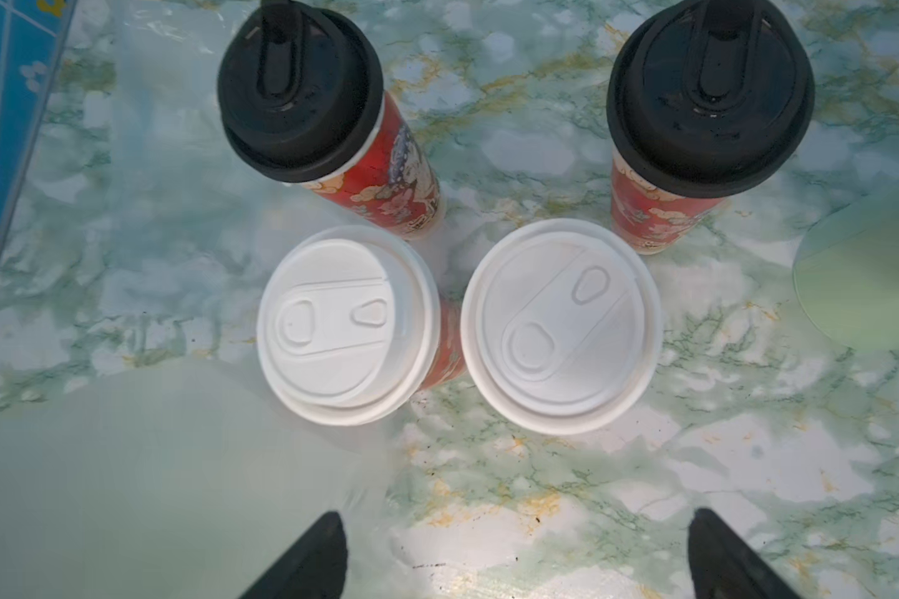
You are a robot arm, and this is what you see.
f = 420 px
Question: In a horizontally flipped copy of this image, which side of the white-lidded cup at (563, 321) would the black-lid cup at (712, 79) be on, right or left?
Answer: left

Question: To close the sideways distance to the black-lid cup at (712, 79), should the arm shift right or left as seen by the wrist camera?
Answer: right

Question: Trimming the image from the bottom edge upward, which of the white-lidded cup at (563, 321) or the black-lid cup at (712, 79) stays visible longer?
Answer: the black-lid cup

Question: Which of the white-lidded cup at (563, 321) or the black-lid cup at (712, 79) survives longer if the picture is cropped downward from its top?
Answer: the white-lidded cup

